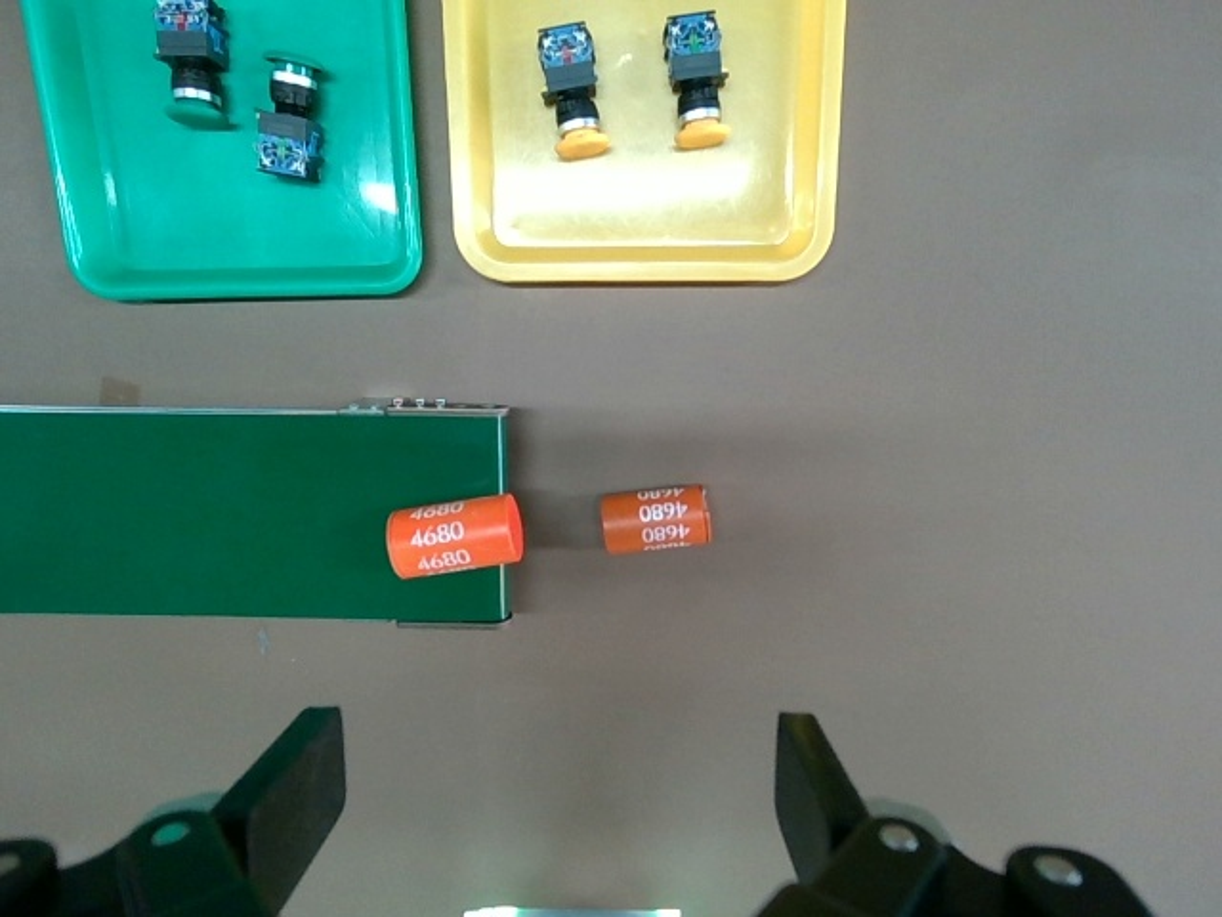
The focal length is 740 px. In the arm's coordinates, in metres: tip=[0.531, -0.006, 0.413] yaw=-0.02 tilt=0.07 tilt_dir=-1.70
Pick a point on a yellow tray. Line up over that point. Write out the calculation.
Yellow tray: pixel (646, 211)
Where the gripper would land: (600, 437)
Error right in the picture: about 0.035 m
Error up in the picture: about 0.167 m
Picture right, in the arm's axes = (cos(yaw), sin(yaw)) = (cos(-0.02), sin(-0.02)) = (1.000, -0.020)
Picture up, in the arm's axes = (-sin(yaw), cos(yaw)) = (0.020, 1.000)
Move = error right * picture right + error up * picture up = 0.035 * (1.000, -0.020) + 0.167 * (0.020, 1.000) = (0.038, 0.166) m
New position = tip + move = (0.531, -0.006) + (0.038, 0.166) = (0.569, 0.160) m
Length of the move = sqrt(0.038^2 + 0.166^2) = 0.170 m
Lined up already (within 0.02 m)? 0.170 >= 0.02, so no
